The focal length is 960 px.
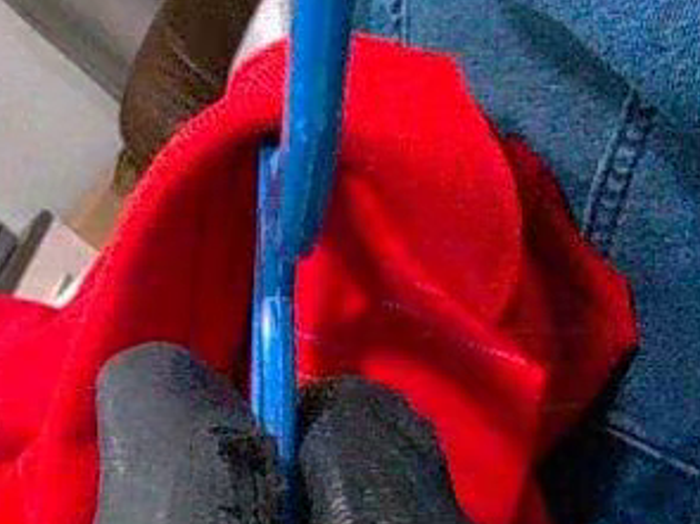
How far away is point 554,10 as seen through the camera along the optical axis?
0.162m

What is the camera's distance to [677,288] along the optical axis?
7.29 inches

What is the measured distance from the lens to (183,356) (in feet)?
0.308

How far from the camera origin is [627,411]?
19.3cm

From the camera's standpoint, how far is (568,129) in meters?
0.210

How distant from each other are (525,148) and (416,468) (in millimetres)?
148

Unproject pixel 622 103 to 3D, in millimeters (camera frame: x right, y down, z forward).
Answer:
(52, -30, 195)

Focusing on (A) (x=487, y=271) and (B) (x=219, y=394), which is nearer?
(B) (x=219, y=394)

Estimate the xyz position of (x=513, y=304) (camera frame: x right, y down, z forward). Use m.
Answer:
(0.026, 0.007, 0.163)

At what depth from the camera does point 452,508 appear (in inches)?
2.96

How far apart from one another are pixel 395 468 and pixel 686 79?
0.088 m

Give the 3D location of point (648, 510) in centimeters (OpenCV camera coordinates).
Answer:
(5.5, 4.7, 18.4)

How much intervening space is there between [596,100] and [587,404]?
61 millimetres

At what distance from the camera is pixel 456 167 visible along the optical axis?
0.495 ft

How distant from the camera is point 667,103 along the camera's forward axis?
0.482 ft

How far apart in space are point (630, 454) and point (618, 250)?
0.040 metres

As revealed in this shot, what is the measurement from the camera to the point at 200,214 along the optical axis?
0.423 ft

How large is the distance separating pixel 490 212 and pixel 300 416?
73mm

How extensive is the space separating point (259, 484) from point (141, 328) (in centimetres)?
6.7
